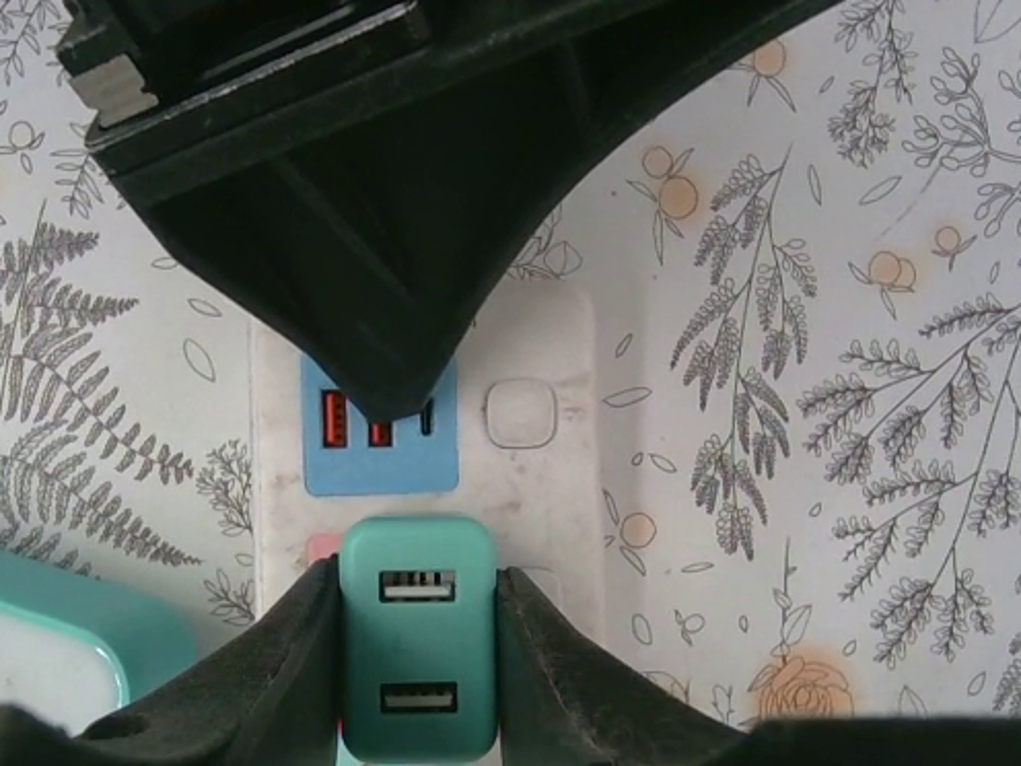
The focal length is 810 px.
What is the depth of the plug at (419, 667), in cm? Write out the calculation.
True span ≈ 3.9 cm
Opposite edges: (416, 515), (422, 760)
Span in the image = √((422 − 416)² + (760 − 515)²) = 245 px
Distance from the camera = focal length × true span ÷ span in the image = 810 × 3.9 ÷ 245 = 12.9 cm
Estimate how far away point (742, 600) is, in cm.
21.3
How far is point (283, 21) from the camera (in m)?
0.100
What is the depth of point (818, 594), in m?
0.215
